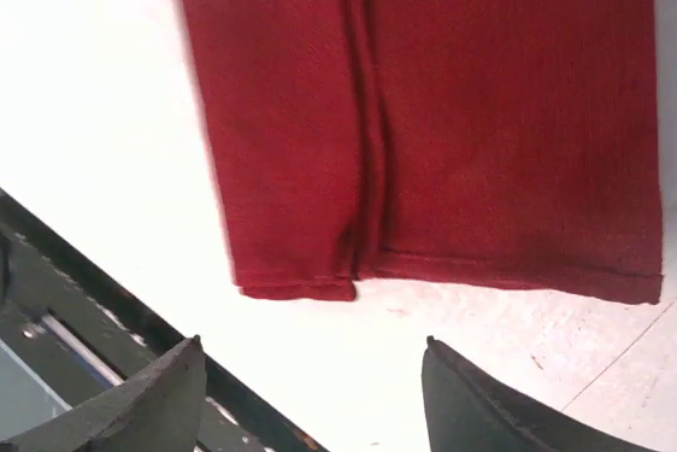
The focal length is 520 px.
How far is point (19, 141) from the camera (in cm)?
33.0
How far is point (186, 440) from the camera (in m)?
0.124
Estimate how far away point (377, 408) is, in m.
0.249
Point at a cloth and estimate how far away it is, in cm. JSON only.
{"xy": [433, 129], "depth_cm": 18.1}
